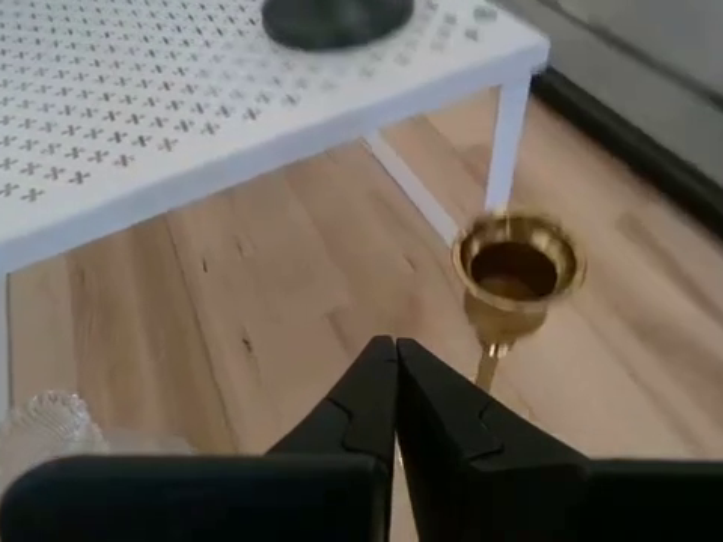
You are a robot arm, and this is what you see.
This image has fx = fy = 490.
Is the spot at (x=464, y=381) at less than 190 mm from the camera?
yes
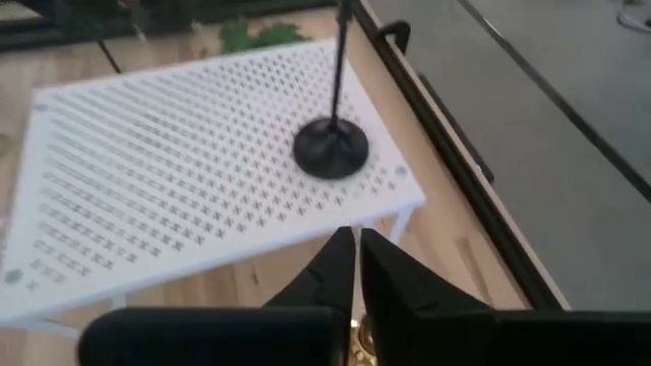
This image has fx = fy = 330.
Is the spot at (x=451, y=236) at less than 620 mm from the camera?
yes
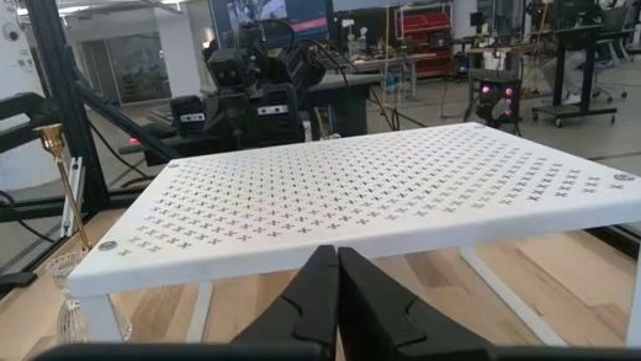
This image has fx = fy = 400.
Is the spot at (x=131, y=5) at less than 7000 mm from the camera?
yes
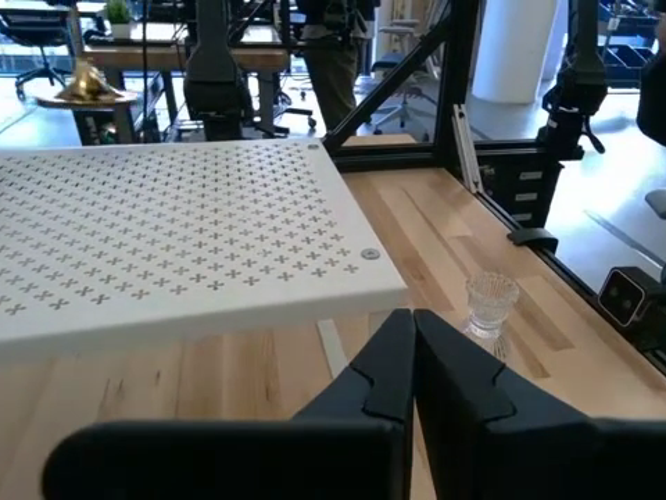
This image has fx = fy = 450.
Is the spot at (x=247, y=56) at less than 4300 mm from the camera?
yes
